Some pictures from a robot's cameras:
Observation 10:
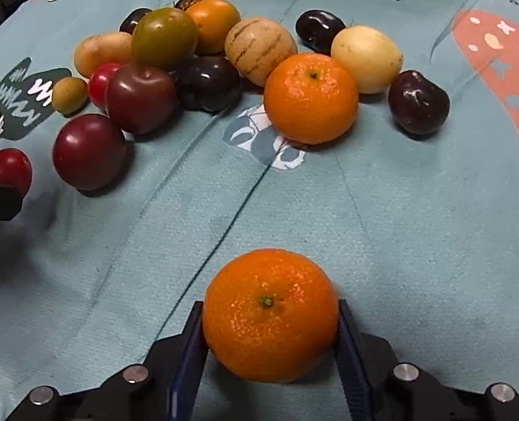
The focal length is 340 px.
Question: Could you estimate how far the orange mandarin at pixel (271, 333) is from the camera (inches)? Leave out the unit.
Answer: 3.5

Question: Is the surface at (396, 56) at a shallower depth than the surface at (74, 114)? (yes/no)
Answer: Yes

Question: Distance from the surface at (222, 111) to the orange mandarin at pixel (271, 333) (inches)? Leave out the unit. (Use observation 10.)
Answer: 5.0

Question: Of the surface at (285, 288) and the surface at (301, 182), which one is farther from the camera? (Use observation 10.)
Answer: surface at (301, 182)

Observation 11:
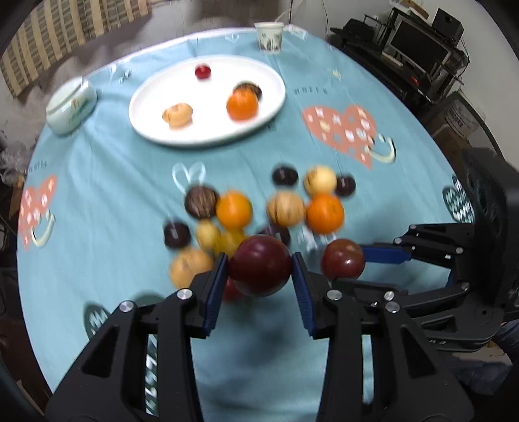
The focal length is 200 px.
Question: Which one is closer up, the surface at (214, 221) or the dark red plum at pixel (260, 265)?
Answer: dark red plum at pixel (260, 265)

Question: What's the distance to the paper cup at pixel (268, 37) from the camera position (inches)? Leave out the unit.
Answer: 13.6

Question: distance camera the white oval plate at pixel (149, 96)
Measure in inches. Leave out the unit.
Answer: 10.8

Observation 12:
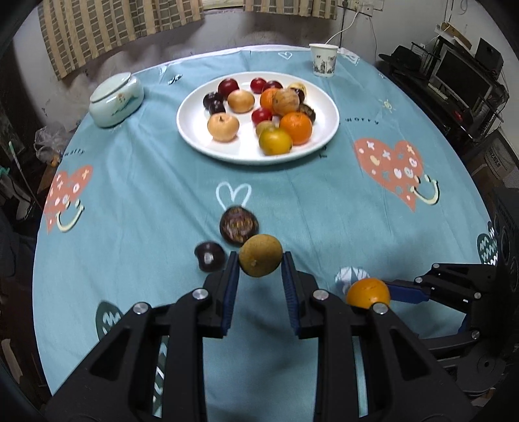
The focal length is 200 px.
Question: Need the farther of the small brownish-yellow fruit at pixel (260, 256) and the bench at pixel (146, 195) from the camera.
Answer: bench

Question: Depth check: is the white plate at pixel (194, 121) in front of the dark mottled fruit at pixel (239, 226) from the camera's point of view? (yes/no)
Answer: No

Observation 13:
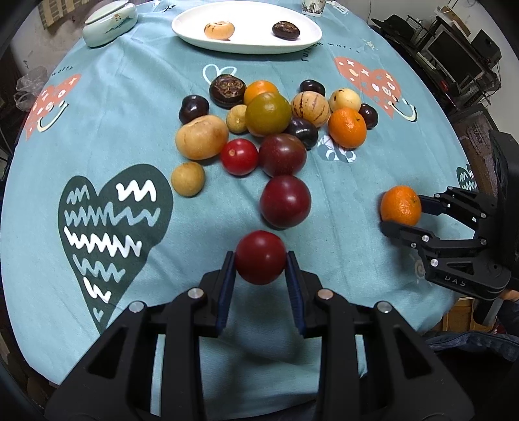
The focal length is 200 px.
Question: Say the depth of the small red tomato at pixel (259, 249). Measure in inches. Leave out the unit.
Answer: 4.2

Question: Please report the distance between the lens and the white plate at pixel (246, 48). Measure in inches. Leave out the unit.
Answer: 7.7

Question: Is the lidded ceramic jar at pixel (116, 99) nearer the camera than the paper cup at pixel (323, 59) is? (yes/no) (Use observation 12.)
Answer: Yes

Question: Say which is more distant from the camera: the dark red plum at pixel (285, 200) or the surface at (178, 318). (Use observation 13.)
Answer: dark red plum at pixel (285, 200)

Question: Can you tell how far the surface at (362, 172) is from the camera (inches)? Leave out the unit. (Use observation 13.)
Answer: 7.6

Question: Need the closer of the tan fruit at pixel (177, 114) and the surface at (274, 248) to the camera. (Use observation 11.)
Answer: surface at (274, 248)

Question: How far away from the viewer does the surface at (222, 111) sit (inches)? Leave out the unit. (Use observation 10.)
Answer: 7.0

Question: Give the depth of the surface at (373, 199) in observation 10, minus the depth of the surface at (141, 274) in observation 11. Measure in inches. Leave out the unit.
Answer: -1.4

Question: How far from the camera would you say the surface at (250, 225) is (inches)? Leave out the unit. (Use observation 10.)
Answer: 5.8

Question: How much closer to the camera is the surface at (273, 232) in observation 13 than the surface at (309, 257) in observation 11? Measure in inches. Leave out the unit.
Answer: 1.8

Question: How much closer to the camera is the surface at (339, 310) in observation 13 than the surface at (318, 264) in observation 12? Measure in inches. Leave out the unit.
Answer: 5.1

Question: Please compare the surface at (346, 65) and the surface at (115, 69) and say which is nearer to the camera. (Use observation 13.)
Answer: surface at (115, 69)

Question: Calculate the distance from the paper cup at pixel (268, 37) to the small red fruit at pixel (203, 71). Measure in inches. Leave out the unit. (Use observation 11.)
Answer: 7.9

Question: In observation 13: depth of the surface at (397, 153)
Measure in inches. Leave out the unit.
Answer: 8.4

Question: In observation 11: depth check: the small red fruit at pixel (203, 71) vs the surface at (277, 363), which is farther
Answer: small red fruit at pixel (203, 71)

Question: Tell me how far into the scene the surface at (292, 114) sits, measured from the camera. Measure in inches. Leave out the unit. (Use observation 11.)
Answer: 11.5

